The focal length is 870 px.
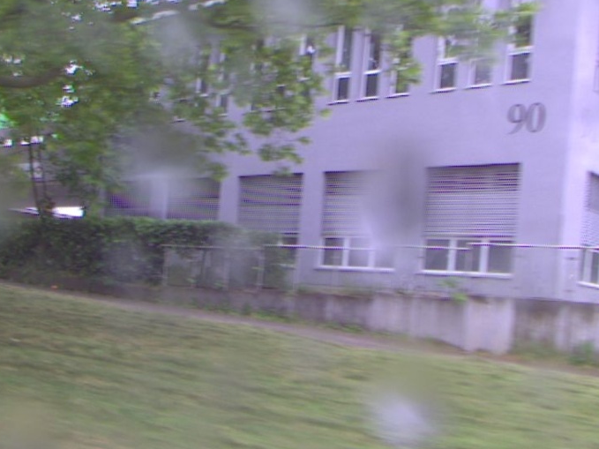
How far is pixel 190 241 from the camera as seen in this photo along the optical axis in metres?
21.0

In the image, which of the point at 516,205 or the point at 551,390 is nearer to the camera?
the point at 551,390

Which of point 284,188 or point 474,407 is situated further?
point 284,188

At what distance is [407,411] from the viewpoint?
25.1 feet

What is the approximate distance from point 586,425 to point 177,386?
3.86 metres

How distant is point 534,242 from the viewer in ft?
57.3

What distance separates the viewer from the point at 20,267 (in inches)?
980

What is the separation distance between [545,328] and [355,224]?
6.28 metres

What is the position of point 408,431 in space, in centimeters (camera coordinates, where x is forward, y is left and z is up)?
(692, -89, -162)

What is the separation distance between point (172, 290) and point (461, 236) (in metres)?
7.03

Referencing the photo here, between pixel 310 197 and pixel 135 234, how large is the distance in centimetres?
447

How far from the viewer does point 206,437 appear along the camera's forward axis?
6.54 metres

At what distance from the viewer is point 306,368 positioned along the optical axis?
33.5 feet

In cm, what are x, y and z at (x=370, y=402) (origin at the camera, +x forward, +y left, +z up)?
(826, -69, -165)

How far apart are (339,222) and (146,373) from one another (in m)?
12.3

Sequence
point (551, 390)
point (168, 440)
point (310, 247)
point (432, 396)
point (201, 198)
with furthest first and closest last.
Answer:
point (201, 198)
point (310, 247)
point (551, 390)
point (432, 396)
point (168, 440)

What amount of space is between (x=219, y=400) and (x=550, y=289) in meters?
10.8

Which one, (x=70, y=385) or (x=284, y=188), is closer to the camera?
(x=70, y=385)

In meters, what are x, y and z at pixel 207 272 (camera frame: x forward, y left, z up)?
(20.52, 2.14, -1.08)

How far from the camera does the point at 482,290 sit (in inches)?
711

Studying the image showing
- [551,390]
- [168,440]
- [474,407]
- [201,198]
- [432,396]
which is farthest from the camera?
[201,198]

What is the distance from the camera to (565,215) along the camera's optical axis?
17.2 metres

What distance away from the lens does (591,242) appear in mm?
18353
